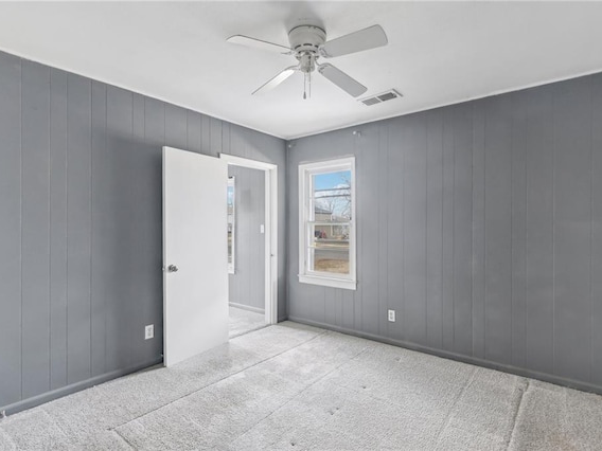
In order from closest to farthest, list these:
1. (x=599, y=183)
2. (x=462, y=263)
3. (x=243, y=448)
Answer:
(x=243, y=448)
(x=599, y=183)
(x=462, y=263)

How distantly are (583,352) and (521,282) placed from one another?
2.15 feet

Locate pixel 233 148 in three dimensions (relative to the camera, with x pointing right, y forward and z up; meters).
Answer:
(-0.78, 3.97, 0.90)

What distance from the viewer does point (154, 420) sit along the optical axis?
2284 millimetres

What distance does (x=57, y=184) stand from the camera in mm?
2624

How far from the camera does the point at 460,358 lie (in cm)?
322

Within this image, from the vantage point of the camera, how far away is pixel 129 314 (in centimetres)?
307

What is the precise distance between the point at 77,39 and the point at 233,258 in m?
3.48

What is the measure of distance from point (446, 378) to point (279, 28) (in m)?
2.97

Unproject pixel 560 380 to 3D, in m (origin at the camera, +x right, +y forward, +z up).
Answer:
(2.11, 2.72, -1.26)

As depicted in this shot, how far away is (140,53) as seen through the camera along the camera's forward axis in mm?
2393

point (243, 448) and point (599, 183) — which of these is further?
point (599, 183)

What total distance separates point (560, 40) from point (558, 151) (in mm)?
925

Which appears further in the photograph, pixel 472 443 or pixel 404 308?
pixel 404 308

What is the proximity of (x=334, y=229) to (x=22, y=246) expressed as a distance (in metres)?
3.05

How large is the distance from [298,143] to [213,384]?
3.06 m

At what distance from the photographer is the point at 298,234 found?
4.55m

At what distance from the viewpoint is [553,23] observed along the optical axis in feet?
6.50

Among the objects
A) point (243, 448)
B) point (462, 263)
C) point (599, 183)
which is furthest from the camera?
point (462, 263)

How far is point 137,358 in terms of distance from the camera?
3.11 m

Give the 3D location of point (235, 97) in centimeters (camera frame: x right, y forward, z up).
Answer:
(-61, 320, 120)

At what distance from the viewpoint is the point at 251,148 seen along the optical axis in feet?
13.7

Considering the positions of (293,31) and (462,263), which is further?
(462,263)
